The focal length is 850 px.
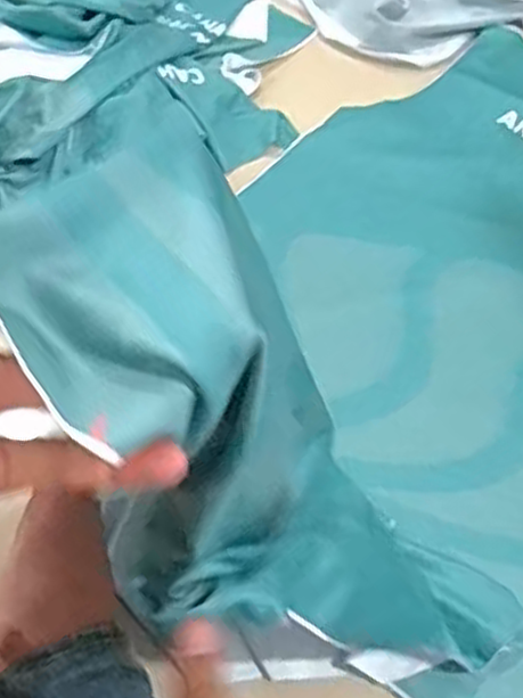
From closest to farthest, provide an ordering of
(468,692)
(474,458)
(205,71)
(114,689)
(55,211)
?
(55,211) < (114,689) < (468,692) < (474,458) < (205,71)

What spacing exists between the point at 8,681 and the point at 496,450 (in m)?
0.427

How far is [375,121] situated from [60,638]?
628 millimetres

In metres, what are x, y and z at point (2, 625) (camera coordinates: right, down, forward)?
(-0.171, 0.183, 0.558)

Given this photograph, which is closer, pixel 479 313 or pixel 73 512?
pixel 73 512

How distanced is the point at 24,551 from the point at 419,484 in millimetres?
318

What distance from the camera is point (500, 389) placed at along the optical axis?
2.524ft

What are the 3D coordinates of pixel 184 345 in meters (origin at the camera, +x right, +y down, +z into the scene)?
(-0.023, -0.001, 0.247)

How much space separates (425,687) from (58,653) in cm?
26.9

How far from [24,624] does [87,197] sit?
40.0cm

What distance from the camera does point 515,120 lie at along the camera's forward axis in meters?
0.954

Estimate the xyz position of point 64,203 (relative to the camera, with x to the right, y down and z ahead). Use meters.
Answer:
(-0.056, -0.041, 0.235)

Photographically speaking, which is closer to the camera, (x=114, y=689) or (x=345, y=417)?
(x=114, y=689)

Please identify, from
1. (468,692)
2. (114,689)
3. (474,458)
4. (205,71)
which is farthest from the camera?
(205,71)

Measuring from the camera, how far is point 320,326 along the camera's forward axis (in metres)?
0.769

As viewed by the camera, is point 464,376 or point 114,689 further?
point 464,376

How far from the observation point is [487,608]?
2.129 feet

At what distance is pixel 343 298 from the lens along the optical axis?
0.793m

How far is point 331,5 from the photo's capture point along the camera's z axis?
1023mm

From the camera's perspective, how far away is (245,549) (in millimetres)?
423

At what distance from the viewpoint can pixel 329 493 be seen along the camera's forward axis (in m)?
0.579

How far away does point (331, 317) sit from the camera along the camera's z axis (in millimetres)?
776

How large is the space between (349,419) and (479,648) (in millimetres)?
199
